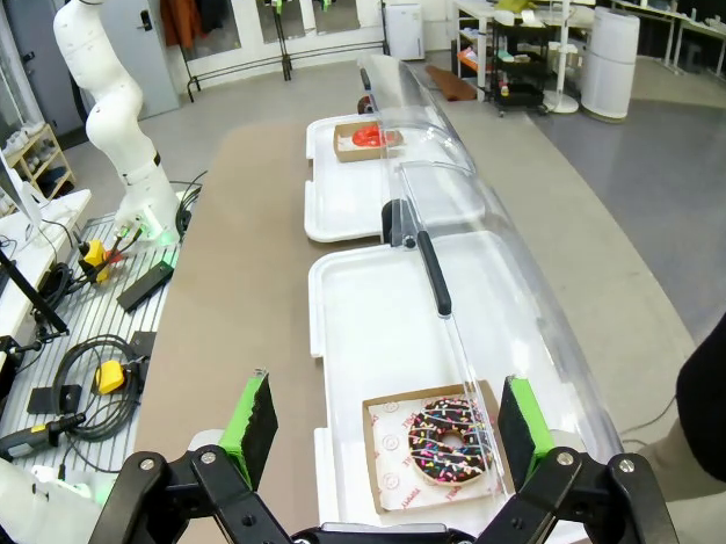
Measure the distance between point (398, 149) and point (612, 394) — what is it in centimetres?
130.3

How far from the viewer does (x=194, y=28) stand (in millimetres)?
3501

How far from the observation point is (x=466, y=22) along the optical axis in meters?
3.132

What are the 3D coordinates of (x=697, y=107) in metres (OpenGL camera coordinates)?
(3.281, 1.639, -2.960)

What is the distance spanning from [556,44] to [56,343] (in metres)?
3.427

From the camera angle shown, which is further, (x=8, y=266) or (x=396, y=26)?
(x=396, y=26)

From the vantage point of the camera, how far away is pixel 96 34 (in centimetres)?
66.8

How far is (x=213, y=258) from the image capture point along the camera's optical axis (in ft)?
2.312

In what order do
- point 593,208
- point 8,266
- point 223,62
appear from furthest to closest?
point 223,62 → point 593,208 → point 8,266

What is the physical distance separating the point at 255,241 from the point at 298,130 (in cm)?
42.2

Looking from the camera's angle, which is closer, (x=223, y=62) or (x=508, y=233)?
(x=508, y=233)

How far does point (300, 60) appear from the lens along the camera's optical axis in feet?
13.336

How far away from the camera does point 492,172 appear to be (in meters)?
2.315

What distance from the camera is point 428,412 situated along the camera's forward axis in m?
0.419

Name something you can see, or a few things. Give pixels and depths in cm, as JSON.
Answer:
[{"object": "chocolate sprinkled donut", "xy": [451, 436], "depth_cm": 40.1}]

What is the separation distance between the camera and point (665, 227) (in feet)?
6.124

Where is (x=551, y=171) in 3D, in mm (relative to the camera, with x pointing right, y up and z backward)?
(1119, 604, -2287)

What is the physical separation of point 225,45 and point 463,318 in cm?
437.5
